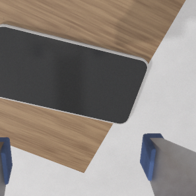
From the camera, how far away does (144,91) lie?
312 mm

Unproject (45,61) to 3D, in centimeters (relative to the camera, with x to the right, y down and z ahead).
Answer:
(-5.2, -3.6, 27.7)

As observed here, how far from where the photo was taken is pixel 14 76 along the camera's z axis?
0.279 meters

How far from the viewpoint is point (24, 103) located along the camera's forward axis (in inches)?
11.80

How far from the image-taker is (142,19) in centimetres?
28.2

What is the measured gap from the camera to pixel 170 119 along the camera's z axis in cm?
32.9

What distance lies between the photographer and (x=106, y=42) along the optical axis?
0.937 ft

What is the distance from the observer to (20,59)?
27.3 centimetres

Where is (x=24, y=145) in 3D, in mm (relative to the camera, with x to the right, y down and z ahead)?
(-84, 55, 319)

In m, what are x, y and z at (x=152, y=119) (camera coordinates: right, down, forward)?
(0.059, 0.024, 0.326)

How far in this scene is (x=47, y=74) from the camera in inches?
11.11

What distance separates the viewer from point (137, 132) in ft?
1.085
